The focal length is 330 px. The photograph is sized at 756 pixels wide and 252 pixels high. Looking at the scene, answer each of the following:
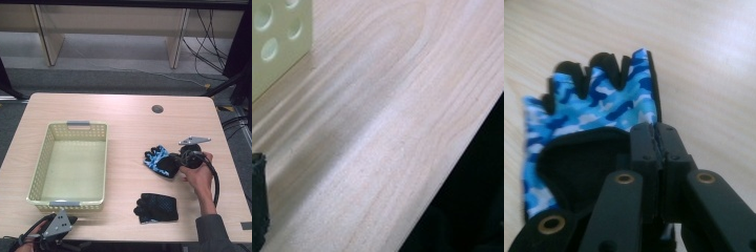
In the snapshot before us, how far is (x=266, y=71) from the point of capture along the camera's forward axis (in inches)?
5.23

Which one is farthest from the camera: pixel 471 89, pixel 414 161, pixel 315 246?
pixel 471 89

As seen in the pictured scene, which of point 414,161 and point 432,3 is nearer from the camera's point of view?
point 414,161

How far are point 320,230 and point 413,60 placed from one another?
0.093 m

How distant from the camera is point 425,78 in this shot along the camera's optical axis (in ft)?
0.518

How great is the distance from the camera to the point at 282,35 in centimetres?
13.0

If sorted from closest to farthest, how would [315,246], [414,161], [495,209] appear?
[315,246] → [414,161] → [495,209]

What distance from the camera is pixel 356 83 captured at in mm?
151

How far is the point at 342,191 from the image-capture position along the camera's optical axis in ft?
0.401

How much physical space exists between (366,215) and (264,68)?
7.1 centimetres

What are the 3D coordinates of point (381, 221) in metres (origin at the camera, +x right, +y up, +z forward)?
(0.001, -0.035, 0.118)

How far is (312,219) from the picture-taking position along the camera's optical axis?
115mm

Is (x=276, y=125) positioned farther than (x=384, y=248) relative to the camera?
Yes

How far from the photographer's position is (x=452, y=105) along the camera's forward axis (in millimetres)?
151

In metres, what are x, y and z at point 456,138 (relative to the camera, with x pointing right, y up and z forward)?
(0.034, -0.006, 0.142)

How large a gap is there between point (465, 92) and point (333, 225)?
3.45 inches

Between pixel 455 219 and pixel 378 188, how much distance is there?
176 millimetres

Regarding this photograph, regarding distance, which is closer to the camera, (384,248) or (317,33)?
(384,248)

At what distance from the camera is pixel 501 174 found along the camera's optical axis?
0.270 metres

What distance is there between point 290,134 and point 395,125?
0.146ft

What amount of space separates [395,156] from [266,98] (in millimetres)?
61

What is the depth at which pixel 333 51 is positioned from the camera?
0.160m

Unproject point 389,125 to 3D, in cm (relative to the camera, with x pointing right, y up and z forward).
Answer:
(0.5, 0.0, 14.1)
